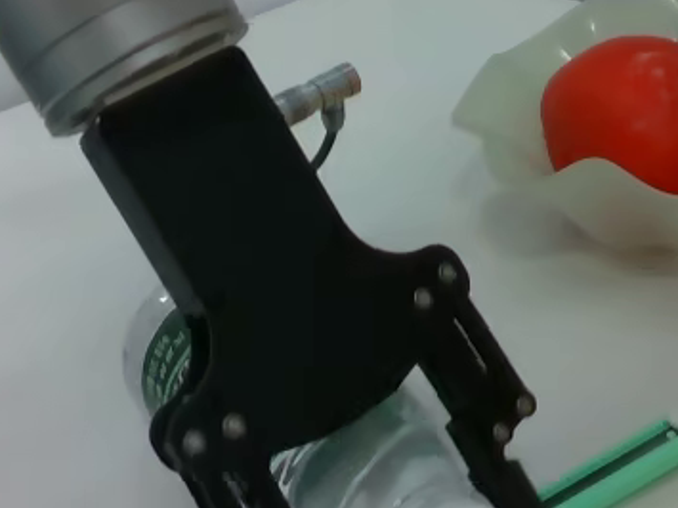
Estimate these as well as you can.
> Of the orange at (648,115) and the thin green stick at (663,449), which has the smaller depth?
the thin green stick
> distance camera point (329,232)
approx. 27.3 cm
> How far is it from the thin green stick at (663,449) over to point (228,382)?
approx. 14.1 cm
